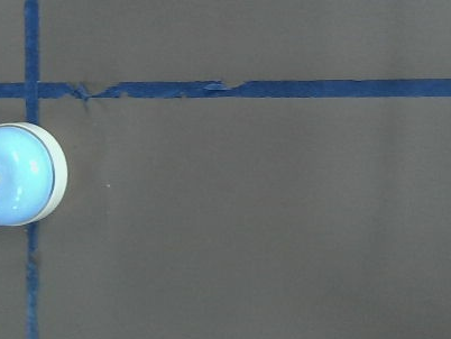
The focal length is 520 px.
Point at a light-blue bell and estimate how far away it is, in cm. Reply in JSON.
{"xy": [11, 170], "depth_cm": 30.0}
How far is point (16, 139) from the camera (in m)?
0.31
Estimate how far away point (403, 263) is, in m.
0.30
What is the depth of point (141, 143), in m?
0.33
